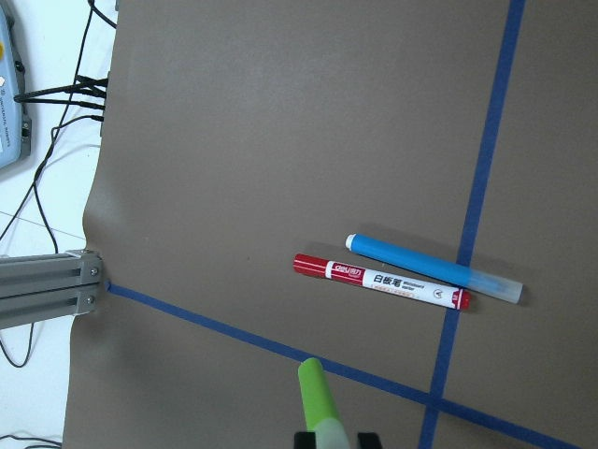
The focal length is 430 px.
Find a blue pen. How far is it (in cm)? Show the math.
Location: (499, 287)
Endpoints: (346, 239), (519, 294)
Apparent size = sqrt((519 - 346)**2 + (294 - 239)**2) = 182 px
Real size ~ 13.3 cm
Depth = focal length * real size / apparent size = 430 * 13.3 / 182 = 31.4 cm
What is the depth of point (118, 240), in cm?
48.0
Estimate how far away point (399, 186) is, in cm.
35.0
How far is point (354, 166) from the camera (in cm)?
36.6
